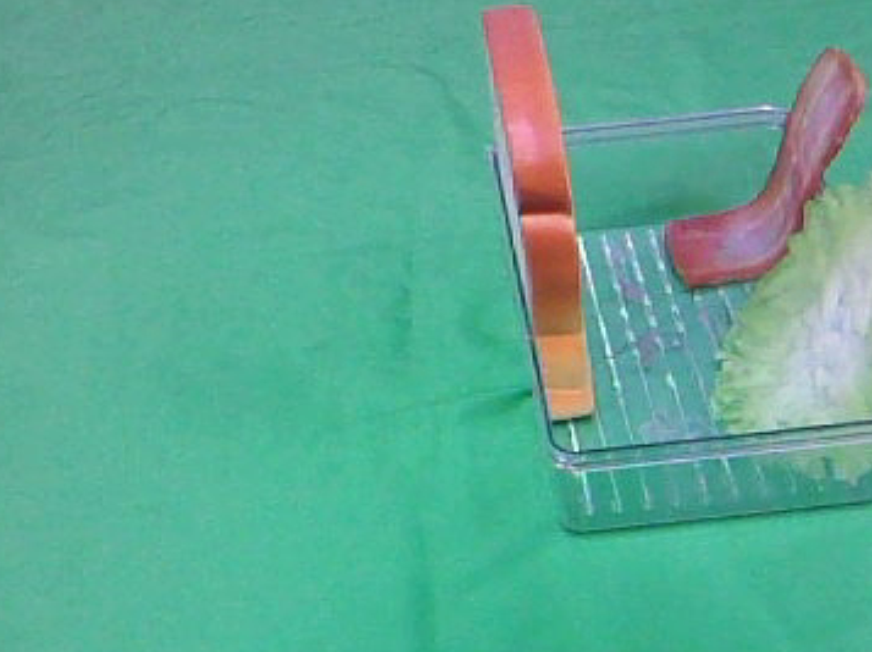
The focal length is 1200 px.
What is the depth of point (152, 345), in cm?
52.1
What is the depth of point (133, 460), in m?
0.479
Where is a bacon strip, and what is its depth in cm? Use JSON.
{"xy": [736, 242], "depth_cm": 54.2}
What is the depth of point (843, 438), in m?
0.411
